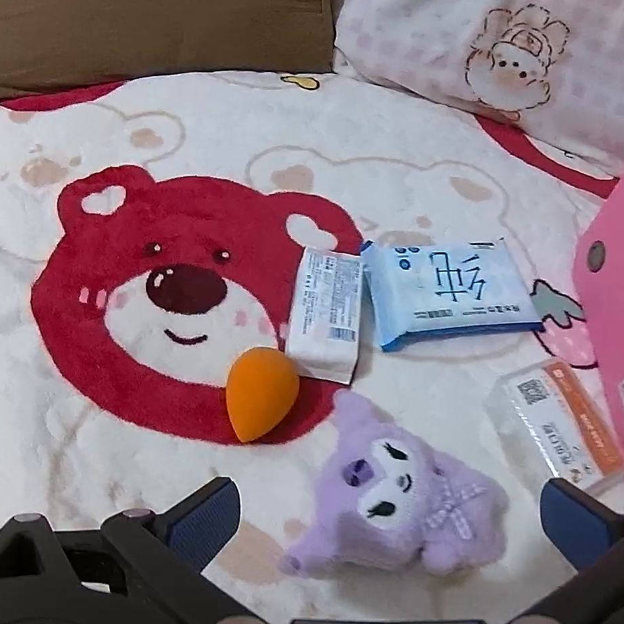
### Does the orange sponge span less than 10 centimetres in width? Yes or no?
Yes

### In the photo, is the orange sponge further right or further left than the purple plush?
Left

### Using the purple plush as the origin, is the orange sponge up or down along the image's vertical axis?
Up

